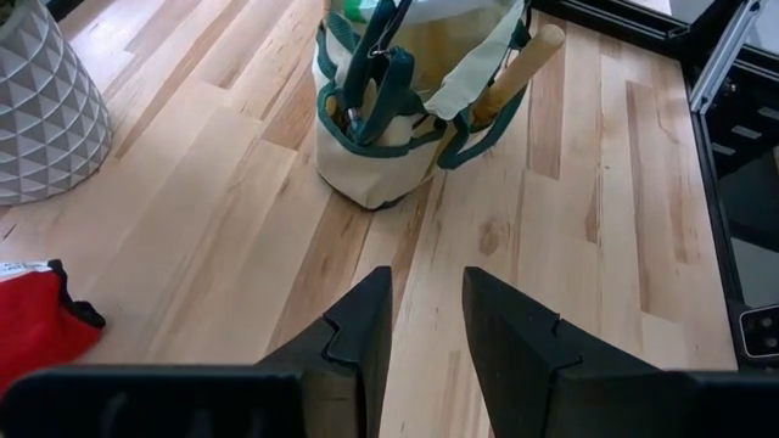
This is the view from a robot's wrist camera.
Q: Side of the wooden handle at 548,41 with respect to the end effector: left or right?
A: right
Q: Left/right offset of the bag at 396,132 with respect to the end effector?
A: 0.8 centimeters left
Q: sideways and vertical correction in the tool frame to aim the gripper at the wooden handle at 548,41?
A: 8.1 centimeters right; 7.6 centimeters up
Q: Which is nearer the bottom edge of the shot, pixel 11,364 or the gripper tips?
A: pixel 11,364
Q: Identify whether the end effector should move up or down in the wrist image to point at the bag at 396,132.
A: up
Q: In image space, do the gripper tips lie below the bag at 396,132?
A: yes
